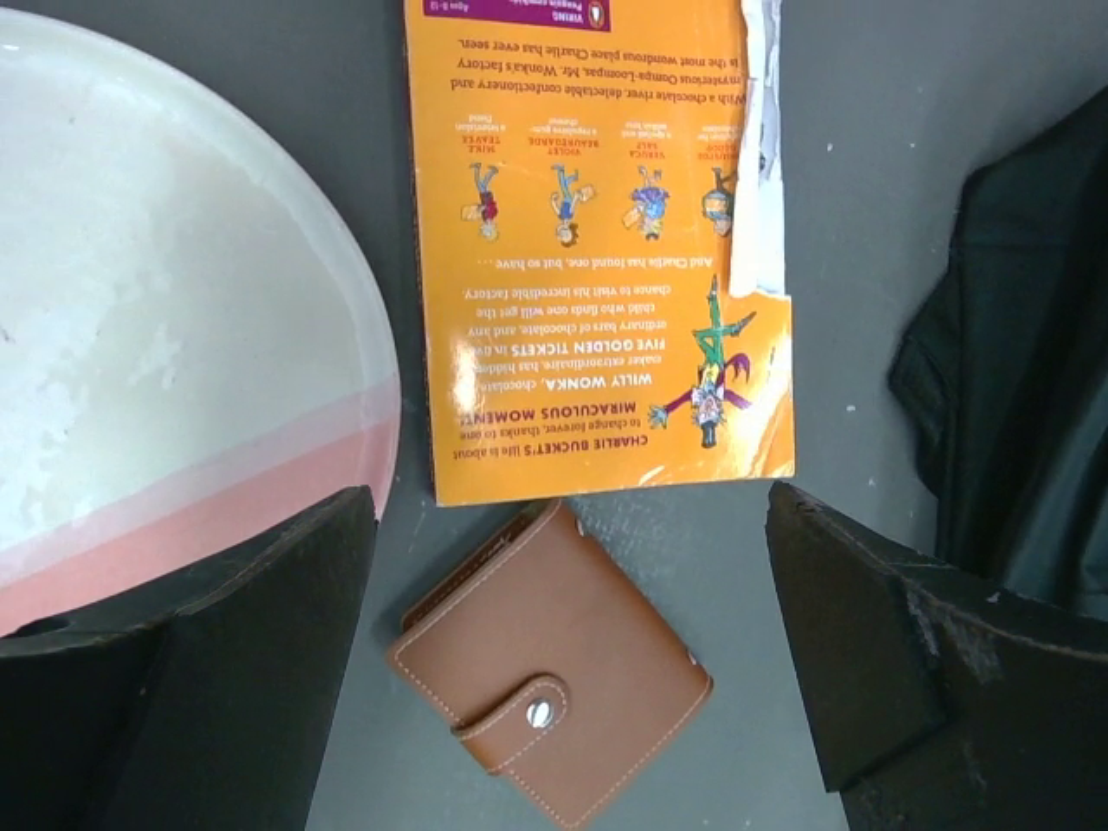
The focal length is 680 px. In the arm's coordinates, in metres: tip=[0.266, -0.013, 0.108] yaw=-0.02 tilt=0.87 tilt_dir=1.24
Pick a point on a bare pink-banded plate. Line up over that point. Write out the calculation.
Bare pink-banded plate: at (175, 293)
Going straight down, the gripper lands at: (490, 463)
Offset right in the picture: about -0.092 m
Offset up in the picture: about 0.053 m
Picture right, in the arm's axes = (cos(yaw), sin(yaw)) = (cos(-0.02), sin(-0.02)) = (1.000, -0.020)
Picture up, in the arm's axes = (-sin(yaw), cos(yaw)) = (0.020, 1.000)
Move = offset right * picture right + offset up * picture up = -0.092 * (1.000, -0.020) + 0.053 * (0.020, 1.000) = (-0.091, 0.055) m
Target = tip + move = (0.266, -0.013) + (-0.091, 0.055) = (0.175, 0.042) m
Distance to move = sqrt((-0.091)^2 + 0.055^2) = 0.106 m
Lined up before moving (within 0.02 m)? 0.106 >= 0.02, so no
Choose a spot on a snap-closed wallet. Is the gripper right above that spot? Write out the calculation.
Snap-closed wallet: at (549, 682)
Going straight down, the gripper lands at: (490, 463)
Offset right in the picture: about 0.021 m
Offset up in the picture: about -0.078 m
Picture right, in the arm's axes = (cos(yaw), sin(yaw)) = (cos(-0.02), sin(-0.02)) = (1.000, -0.020)
Picture up, in the arm's axes = (-sin(yaw), cos(yaw)) = (0.020, 1.000)
Move = offset right * picture right + offset up * picture up = 0.021 * (1.000, -0.020) + (-0.078) * (0.020, 1.000) = (0.019, -0.078) m
Target = tip + move = (0.266, -0.013) + (0.019, -0.078) = (0.285, -0.091) m
Distance to move = sqrt(0.019^2 + (-0.078)^2) = 0.080 m
Lined up (within 0.02 m)? 0.080 >= 0.02, so no
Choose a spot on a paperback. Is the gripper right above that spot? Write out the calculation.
Paperback: at (591, 224)
Going straight down, the gripper lands at: (490, 463)
Offset right in the picture: about 0.034 m
Offset up in the picture: about 0.079 m
Picture right, in the arm's axes = (cos(yaw), sin(yaw)) = (cos(-0.02), sin(-0.02)) = (1.000, -0.020)
Picture up, in the arm's axes = (-sin(yaw), cos(yaw)) = (0.020, 1.000)
Move = offset right * picture right + offset up * picture up = 0.034 * (1.000, -0.020) + 0.079 * (0.020, 1.000) = (0.036, 0.078) m
Target = tip + move = (0.266, -0.013) + (0.036, 0.078) = (0.302, 0.065) m
Distance to move = sqrt(0.036^2 + 0.078^2) = 0.086 m
Lined up (within 0.02 m)? 0.086 >= 0.02, so no
